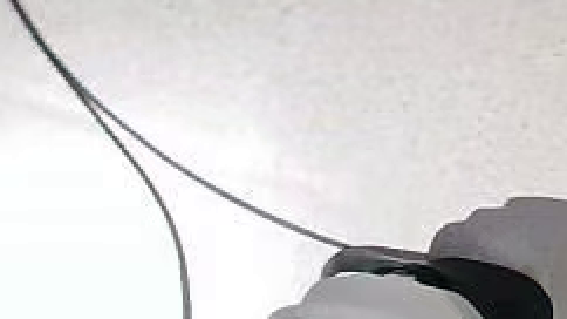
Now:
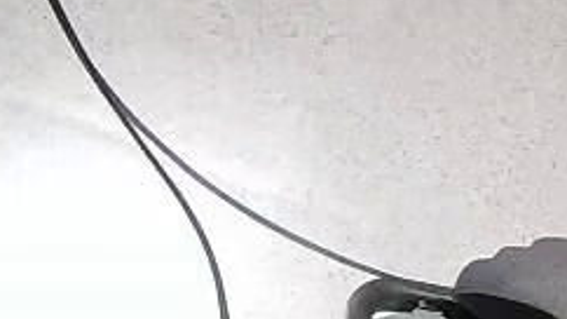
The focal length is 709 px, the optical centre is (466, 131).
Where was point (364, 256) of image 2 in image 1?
[333, 224]
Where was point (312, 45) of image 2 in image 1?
[271, 15]
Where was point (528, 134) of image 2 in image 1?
[496, 96]
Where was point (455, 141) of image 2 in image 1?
[422, 107]
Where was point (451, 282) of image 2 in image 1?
[424, 247]
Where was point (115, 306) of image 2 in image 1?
[83, 287]
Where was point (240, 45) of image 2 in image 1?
[197, 18]
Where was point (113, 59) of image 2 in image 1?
[68, 38]
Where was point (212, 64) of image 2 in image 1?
[169, 39]
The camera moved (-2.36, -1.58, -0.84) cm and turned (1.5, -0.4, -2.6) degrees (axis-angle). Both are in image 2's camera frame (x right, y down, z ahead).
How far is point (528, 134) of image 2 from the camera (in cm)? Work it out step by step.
Match in image 1: (496, 96)
Lens distortion: small
Without the rotation = (496, 96) rotated by (-1.5, 0.4, 2.6) degrees = (502, 116)
Shift in x = 502 - 528 = -26 px
Pixels from centre = 502 - 466 = 36 px
Depth = (focal length * move right - pixels from centre * move ahead) / shift = (709 * (-2.36) - 36 * (-0.84)) / (-26) = (-1673.24 - (-30.24)) / (-26) = -1643 / (-26) = 63.2 cm
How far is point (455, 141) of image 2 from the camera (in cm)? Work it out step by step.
Match in image 1: (422, 107)
Lens distortion: small
Without the rotation = (422, 107) rotated by (-1.5, 0.4, 2.6) degrees = (428, 124)
Shift in x = 428 - 455 = -27 px
Pixels from centre = 428 - 466 = -38 px
Depth = (focal length * move right - pixels from centre * move ahead) / shift = (709 * (-2.36) - (-38) * (-0.84)) / (-27) = (-1673.24 - 31.92) / (-27) = -1705.16 / (-27) = 63.2 cm
